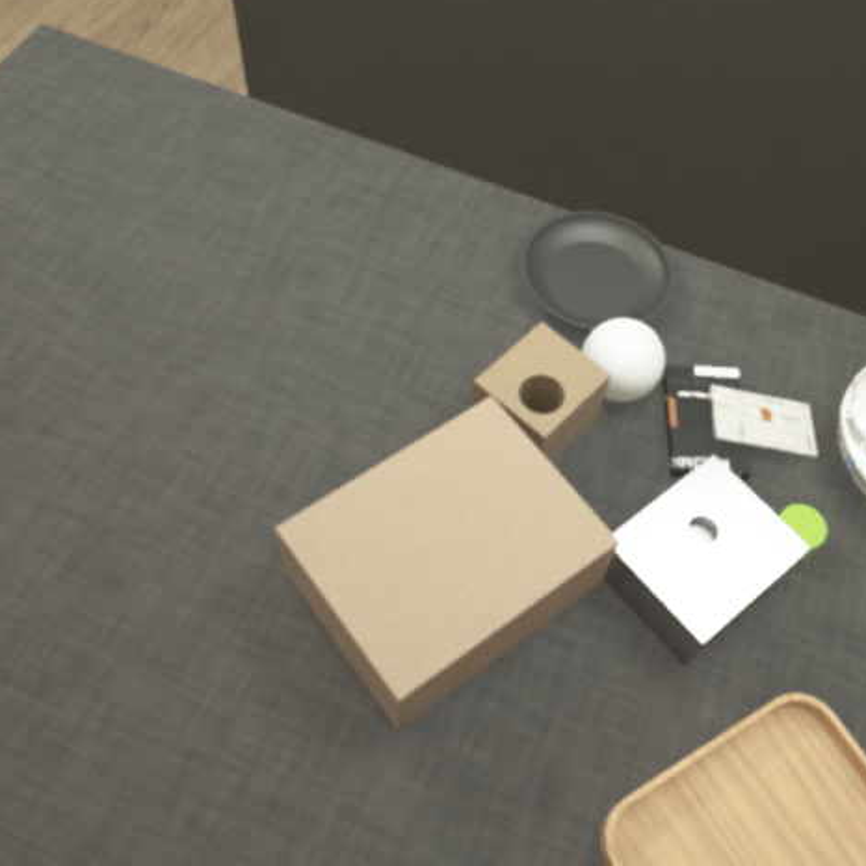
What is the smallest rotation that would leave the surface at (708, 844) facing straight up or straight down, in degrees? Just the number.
0

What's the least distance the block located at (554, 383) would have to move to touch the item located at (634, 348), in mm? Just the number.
5

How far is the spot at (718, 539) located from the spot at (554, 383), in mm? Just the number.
167

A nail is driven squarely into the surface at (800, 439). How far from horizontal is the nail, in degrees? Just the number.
77

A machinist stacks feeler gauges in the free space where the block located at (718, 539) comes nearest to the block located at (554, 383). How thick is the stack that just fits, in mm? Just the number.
83

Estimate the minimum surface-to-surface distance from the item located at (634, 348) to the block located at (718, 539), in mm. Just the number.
78

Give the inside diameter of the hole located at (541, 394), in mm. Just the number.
35

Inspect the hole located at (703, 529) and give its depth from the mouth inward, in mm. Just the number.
17

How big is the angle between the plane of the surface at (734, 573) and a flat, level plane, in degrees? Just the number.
0

